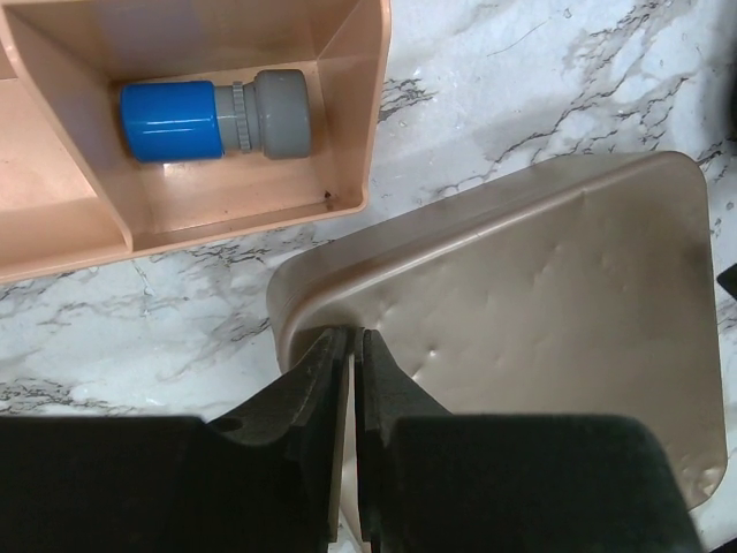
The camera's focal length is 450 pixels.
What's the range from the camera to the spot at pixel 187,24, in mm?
Somewhere near 118 mm.

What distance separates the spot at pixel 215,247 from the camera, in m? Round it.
Roughly 0.20 m.

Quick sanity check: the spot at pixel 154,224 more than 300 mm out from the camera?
No.

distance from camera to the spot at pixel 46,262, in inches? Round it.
6 in, roughly.

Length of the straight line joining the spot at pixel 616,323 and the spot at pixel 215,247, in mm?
That's roughly 173 mm.

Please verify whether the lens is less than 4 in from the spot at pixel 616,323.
No.

